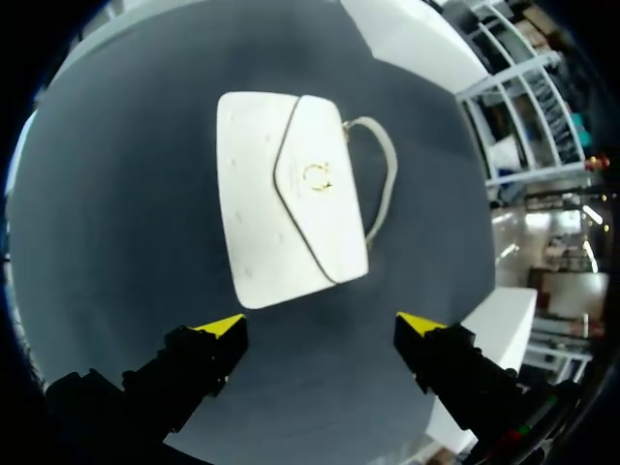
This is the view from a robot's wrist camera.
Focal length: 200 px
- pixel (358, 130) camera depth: 26.6 centimetres.
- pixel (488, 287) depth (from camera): 40.9 centimetres.
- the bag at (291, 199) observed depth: 16.8 centimetres.
